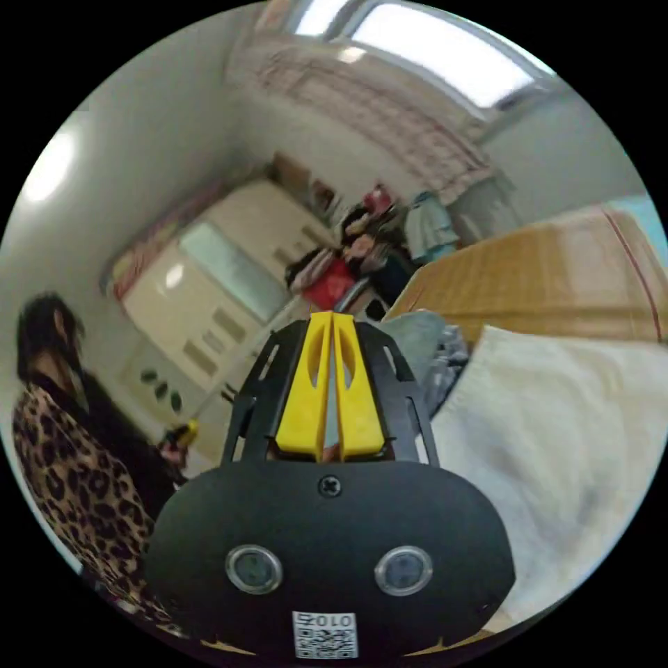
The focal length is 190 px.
Operator: Tell me how far into the scene pixel (283, 247) sits, measured from the camera. (in metres)
Robot: ~2.11m.
Operator: Tell me how far into the scene pixel (271, 265) sits, measured from the camera. (in metres)
Robot: ~2.06m.
Operator: Tell me how far into the scene pixel (235, 215) sits, measured from the camera. (in metres)
Robot: ~1.91m.
Operator: Tell me how far into the scene pixel (433, 229) sits, measured from the camera. (in metres)
Robot: ~1.10m.
Operator: Tell me how far into the scene pixel (250, 240) sits, measured from the camera. (in metres)
Robot: ~1.98m.
